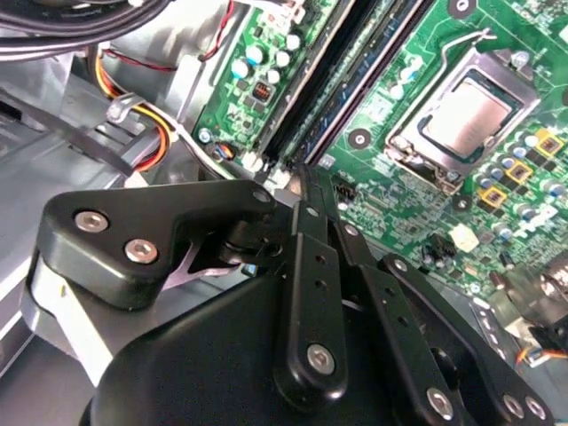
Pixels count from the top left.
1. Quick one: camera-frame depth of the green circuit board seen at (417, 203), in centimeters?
The depth is 21.0 cm.
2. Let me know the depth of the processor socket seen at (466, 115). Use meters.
I'd say 0.175 m.
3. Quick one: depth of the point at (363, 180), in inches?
The camera is 8.1 in from the point at (363, 180).
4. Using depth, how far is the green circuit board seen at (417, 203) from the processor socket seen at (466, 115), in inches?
approx 2.2 in
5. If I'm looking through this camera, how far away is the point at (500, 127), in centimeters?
17.7 cm.
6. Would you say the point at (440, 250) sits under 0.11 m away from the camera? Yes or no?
No.
